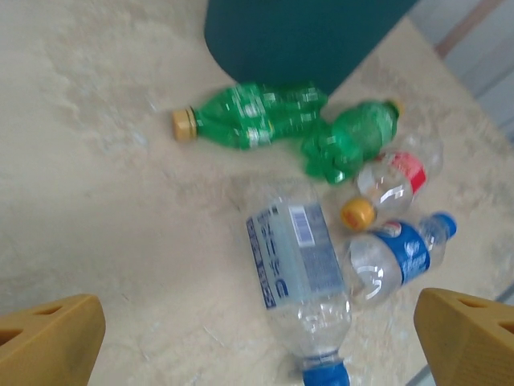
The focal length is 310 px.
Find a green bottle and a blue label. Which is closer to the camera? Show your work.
Green bottle: pixel (249, 116), depth ~ 30.3 cm
Blue label: pixel (402, 239), depth ~ 27.3 cm
Depths: 27.3 < 30.3
Closer: blue label
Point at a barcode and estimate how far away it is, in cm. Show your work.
Position in the image: (300, 223)
Endpoints: (296, 206), (307, 245)
Span in the image = sqrt((307 - 296)**2 + (245 - 206)**2) = 41 px
Actual span ~ 3.2 cm
Distance from the camera = focal length * actual span / span in the image = 310 * 3.2 / 41 = 24.2 cm
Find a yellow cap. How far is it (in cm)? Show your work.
Position in the image: (357, 212)
Endpoints: (346, 202), (369, 225)
Span in the image = sqrt((369 - 346)**2 + (225 - 202)**2) = 33 px
Actual span ~ 2.9 cm
Distance from the camera = focal length * actual span / span in the image = 310 * 2.9 / 33 = 27.2 cm
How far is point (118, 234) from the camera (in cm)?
25.1
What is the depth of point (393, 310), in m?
0.305
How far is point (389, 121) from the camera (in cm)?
33.6
